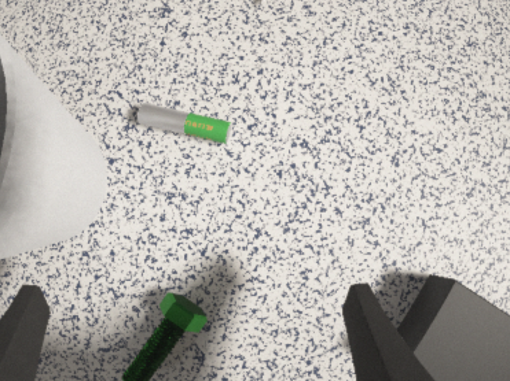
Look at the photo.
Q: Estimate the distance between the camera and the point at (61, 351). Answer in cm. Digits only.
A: 18.0
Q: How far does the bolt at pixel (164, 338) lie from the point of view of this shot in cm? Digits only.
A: 16.7
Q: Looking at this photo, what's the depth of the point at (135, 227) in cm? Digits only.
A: 18.6
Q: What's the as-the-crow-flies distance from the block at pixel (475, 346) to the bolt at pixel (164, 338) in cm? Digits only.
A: 13.6
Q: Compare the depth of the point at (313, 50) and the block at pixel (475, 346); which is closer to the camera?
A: block at pixel (475, 346)
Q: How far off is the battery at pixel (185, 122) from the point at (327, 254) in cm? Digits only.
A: 8.9
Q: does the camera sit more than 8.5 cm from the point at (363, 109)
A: yes
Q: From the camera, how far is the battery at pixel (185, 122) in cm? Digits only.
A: 18.1
